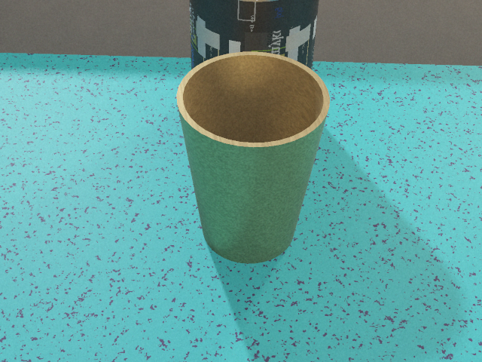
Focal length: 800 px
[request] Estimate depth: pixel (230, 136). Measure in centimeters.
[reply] Approx. 43.0 centimetres.
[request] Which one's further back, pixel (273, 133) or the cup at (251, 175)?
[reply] Pixel (273, 133).
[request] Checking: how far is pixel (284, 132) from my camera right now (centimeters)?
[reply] Approx. 42.4 centimetres.
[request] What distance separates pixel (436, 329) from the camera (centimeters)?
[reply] Approx. 39.7 centimetres.
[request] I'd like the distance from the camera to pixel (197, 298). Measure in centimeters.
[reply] Approx. 40.9 centimetres.
